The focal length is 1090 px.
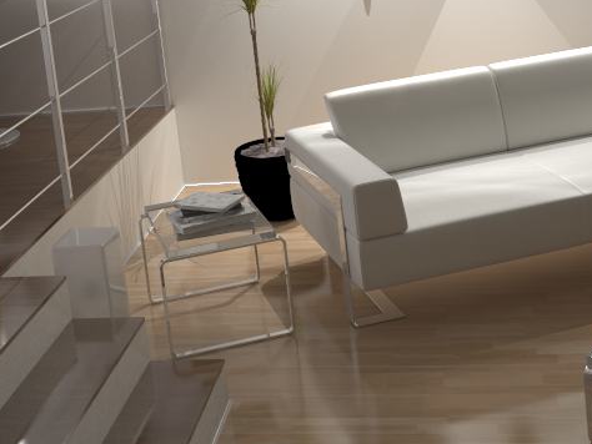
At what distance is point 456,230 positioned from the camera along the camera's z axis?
401 centimetres

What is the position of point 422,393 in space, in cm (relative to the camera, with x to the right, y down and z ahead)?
(40, 53, 369)

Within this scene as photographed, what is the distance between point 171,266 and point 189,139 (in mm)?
1172

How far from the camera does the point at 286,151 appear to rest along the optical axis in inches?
183

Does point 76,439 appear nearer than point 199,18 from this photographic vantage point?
Yes

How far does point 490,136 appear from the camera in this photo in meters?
4.62

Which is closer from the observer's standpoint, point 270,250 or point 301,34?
point 270,250

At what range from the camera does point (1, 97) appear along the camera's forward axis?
6.00 meters

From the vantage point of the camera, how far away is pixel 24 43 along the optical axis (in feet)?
19.3

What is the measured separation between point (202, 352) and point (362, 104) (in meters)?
1.18

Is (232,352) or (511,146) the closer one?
(232,352)

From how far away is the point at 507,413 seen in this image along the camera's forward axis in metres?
3.53

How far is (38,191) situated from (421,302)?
5.35ft

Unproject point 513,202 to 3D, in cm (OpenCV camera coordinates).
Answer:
(79, -8, 410)

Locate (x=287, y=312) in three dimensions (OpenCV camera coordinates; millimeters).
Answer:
(-33, 334, 4358)

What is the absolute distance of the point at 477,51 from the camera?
551 cm

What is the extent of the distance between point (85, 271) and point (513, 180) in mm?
1643

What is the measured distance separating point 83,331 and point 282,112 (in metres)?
2.41

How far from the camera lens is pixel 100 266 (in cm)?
386

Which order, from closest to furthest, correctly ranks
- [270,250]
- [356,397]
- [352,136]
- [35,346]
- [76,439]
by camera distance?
[76,439] → [35,346] → [356,397] → [352,136] → [270,250]

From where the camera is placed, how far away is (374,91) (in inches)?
178

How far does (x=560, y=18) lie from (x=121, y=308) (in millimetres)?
2703

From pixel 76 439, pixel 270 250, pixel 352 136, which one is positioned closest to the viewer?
pixel 76 439
